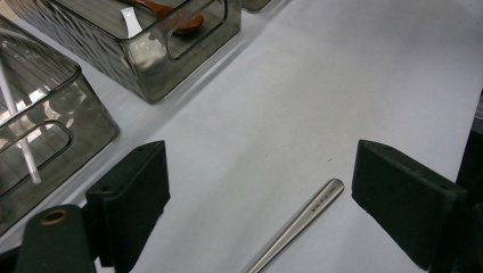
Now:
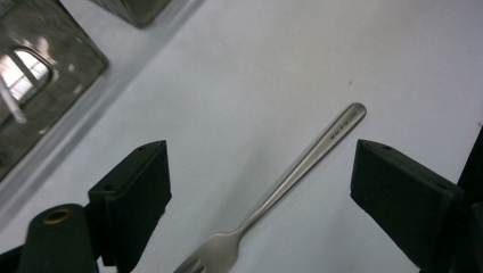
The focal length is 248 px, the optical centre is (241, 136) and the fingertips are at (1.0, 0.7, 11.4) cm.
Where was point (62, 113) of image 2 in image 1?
[71, 174]
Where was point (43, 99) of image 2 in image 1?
[58, 161]
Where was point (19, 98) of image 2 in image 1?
[39, 161]
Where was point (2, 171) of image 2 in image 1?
[5, 226]
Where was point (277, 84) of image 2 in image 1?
[265, 158]
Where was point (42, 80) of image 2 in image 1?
[61, 145]
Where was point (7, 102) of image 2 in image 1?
[28, 164]
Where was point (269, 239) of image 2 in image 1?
out of view
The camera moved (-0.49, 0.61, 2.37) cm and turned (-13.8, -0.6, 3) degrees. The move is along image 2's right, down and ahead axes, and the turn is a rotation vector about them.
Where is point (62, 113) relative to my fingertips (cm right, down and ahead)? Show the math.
Same point in image 1: (71, 174)
Lens distortion: small
Corrected for the turn = (71, 174) rotated by (13.8, 0.6, -3) degrees = (77, 123)
Disparity in x = 77 - 62 = 15 px
Pixels from centre = 77 - 241 = -164 px
Depth = (focal length · move right - pixels from centre · move ahead) / disparity = (248 · (-0.49) - (-164) · 2.37) / 15 = (-121.52 - (-388.68)) / 15 = 267.16 / 15 = 17.8 cm
Right of the camera ≈ -13.0 cm
Down from the camera ≈ -1.7 cm
From the fingertips = (right, down, depth) - fingertips = (-13.0, -1.7, 17.8) - (1.0, 0.7, 11.4) = (-14.0, -2.4, 6.4) cm
Between the fingers? no
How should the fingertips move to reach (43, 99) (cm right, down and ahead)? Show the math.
Same point in image 1: (58, 161)
Lens distortion: small
Corrected for the turn = (58, 161) rotated by (13.8, 0.6, -3) degrees = (62, 110)
Disparity in x = 62 - 43 = 19 px
Pixels from centre = 62 - 241 = -179 px
Depth = (focal length · move right - pixels from centre · move ahead) / disparity = (248 · (-0.49) - (-179) · 2.37) / 19 = (-121.52 - (-424.23)) / 19 = 302.71 / 19 = 15.9 cm
Right of the camera = (x - centre x) · depth / focal length = (43 - 241) · 15.9 / 248 = -12.7 cm
Down from the camera = (y - centre y) · depth / focal length = (99 - 136) · 15.9 / 248 = -2.4 cm
From the fingertips = (right, down, depth) - fingertips = (-12.7, -2.4, 15.9) - (1.0, 0.7, 11.4) = (-13.7, -3.1, 4.5) cm
Between the fingers? no
